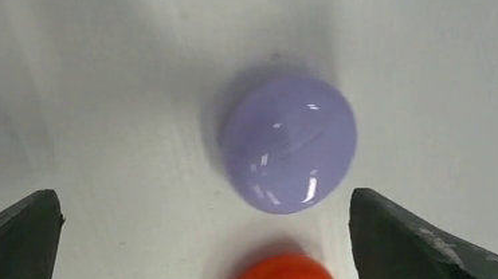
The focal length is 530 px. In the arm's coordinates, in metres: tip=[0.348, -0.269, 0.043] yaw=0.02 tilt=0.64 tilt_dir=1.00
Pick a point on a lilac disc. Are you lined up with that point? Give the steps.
Lilac disc: pixel (290, 137)
Going straight down, the gripper lands at: (169, 162)
Gap right in the picture ≈ 0.037 m
Gap up in the picture ≈ 0.008 m
Picture right, in the arm's axes = (cos(yaw), sin(yaw)) = (cos(0.02), sin(0.02)) = (1.000, 0.020)
Picture up, in the arm's axes = (-sin(yaw), cos(yaw)) = (-0.020, 1.000)
Move = gap right × picture right + gap up × picture up = 0.037 × (1.000, 0.020) + 0.008 × (-0.020, 1.000) = (0.037, 0.009) m
Target = tip + move = (0.348, -0.269) + (0.037, 0.009) = (0.385, -0.260) m
Distance to move = √(0.037² + 0.009²) = 0.038 m
Lined up (within 0.02 m)? 0.038 ≥ 0.02, so no
